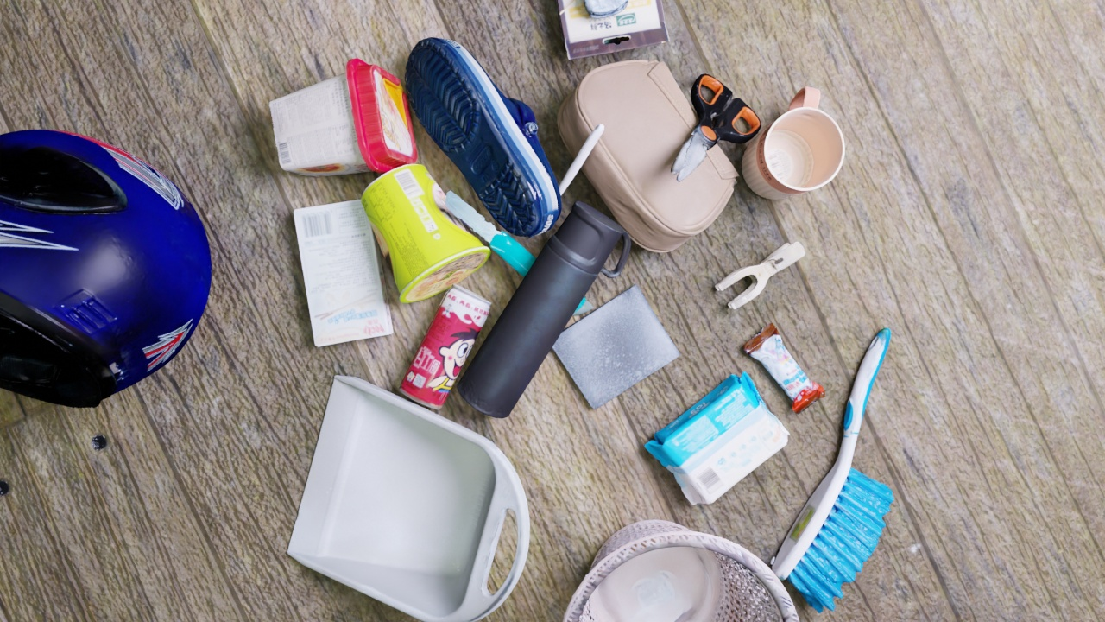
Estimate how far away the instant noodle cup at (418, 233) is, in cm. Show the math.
Edges: (393, 169), (451, 286)
Real size ≈ 14.2 cm
Apparent size = √((451 − 393)² + (286 − 169)²) = 131 px
Focal length ≈ 790 px
Distance from the camera = focal length × real size / apparent size = 790 × 14.2 / 131 = 85.6 cm
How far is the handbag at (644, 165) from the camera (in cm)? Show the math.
Edges: (591, 70), (700, 233)
Real size ≈ 21.2 cm
Apparent size = √((700 − 591)² + (233 − 70)²) = 196 px
Distance from the camera = focal length × real size / apparent size = 790 × 21.2 / 196 = 85.4 cm
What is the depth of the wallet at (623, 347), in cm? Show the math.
Edges: (570, 376), (659, 320)
Real size ≈ 12.0 cm
Apparent size = √((659 − 570)² + (376 − 320)²) = 105 px
Distance from the camera = focal length × real size / apparent size = 790 × 12.0 / 105 = 90.3 cm
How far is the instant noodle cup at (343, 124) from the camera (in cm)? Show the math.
Edges: (270, 117), (410, 117)
Real size ≈ 15.0 cm
Apparent size = 410 − 270 = 140 px
Distance from the camera = focal length × real size / apparent size = 790 × 15.0 / 140 = 84.6 cm
